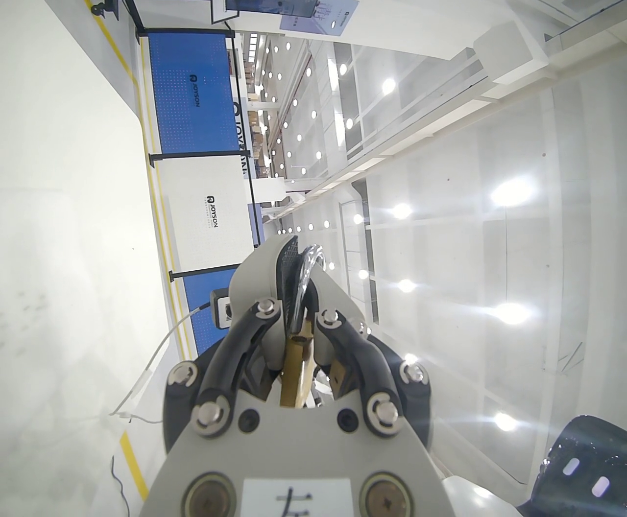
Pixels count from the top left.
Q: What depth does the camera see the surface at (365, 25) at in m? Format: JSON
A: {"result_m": 2.67}
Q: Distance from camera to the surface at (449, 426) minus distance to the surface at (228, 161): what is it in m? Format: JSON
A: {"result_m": 4.47}
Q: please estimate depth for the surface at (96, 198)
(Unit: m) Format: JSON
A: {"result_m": 0.34}
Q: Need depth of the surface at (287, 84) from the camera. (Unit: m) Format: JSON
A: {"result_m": 11.40}
